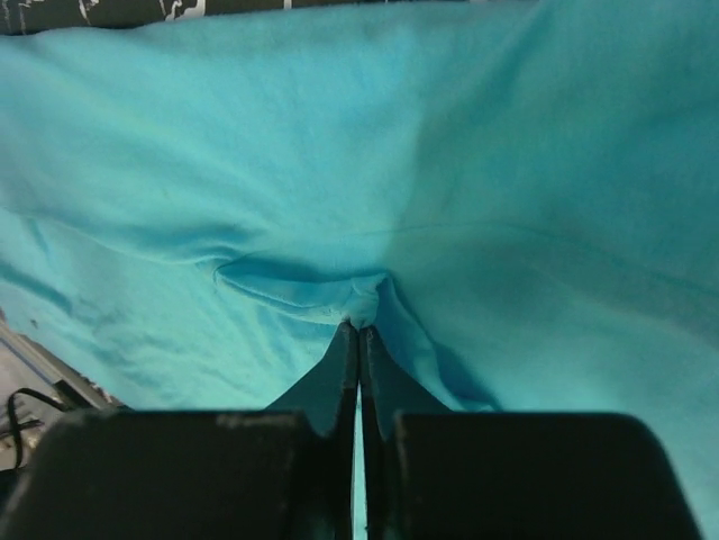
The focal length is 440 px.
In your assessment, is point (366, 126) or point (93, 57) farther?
point (93, 57)

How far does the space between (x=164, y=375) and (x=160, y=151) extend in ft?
0.632

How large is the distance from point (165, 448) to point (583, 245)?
10.7 centimetres

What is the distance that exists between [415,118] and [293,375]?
148 millimetres

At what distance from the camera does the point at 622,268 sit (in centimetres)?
10.8

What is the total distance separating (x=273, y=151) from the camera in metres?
0.146

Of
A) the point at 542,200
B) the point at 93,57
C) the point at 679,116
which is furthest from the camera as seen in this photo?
the point at 93,57

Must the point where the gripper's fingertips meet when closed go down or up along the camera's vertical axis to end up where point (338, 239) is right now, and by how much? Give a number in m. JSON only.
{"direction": "up", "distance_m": 0.032}

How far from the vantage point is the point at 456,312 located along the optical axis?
14.2 cm

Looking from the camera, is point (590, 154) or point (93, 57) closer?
point (590, 154)

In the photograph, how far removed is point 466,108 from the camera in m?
0.108

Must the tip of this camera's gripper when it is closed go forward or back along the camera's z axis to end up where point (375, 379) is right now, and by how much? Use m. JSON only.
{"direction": "back", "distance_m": 0.055}

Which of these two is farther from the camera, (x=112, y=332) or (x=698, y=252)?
(x=112, y=332)

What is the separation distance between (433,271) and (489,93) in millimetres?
56

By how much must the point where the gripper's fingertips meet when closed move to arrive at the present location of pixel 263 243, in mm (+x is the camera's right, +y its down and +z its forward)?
(-38, -32, 25)

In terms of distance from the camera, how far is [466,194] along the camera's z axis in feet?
0.395

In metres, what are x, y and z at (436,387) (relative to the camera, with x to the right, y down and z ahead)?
(0.026, 0.040, 0.155)

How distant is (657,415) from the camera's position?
4.77 inches

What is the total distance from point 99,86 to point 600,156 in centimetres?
18.4

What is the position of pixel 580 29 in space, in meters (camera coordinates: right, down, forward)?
(0.044, -0.050, 0.089)

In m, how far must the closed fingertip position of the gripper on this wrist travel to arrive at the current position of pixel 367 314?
0.008

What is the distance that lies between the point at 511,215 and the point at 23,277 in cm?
43.0

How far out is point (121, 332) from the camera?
31.9 cm

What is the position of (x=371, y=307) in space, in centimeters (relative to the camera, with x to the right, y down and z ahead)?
(0.3, 1.1, 15.3)

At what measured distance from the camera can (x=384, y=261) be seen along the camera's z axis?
148 millimetres

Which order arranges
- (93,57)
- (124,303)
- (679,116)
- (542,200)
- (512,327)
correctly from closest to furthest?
(679,116)
(542,200)
(512,327)
(93,57)
(124,303)

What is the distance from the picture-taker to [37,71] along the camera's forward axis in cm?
19.2
